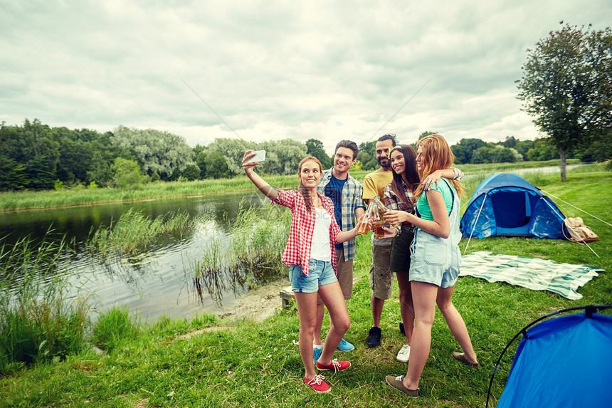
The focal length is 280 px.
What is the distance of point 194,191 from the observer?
2684 cm

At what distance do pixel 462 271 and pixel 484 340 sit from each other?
210cm

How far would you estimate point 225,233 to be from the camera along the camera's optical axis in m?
11.2

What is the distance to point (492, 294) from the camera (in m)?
3.99

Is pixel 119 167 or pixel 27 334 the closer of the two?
pixel 27 334

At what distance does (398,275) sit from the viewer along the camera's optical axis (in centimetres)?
258

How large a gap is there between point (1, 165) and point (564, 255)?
1614 inches

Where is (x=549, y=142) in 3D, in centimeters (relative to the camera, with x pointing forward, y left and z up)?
(1545, -1324, 337)

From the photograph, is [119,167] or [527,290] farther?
[119,167]

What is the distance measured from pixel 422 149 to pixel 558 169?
3067cm

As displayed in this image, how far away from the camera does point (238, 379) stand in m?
2.63

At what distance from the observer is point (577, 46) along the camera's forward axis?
14320 mm

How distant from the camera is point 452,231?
7.11 feet

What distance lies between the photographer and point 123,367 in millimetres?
3055

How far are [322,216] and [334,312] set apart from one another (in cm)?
76

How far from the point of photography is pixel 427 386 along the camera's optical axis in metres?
2.34

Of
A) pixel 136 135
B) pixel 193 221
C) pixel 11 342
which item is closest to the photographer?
pixel 11 342

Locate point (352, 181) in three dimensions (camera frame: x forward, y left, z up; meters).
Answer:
(2.76, -0.45, 0.22)

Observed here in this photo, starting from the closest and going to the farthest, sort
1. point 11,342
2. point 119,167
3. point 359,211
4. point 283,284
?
point 359,211, point 11,342, point 283,284, point 119,167

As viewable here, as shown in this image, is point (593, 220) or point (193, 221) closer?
point (593, 220)

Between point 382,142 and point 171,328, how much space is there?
3.98 meters

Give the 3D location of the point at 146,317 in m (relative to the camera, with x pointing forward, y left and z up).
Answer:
(5.41, 3.05, -2.16)

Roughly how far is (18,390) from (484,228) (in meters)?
8.58
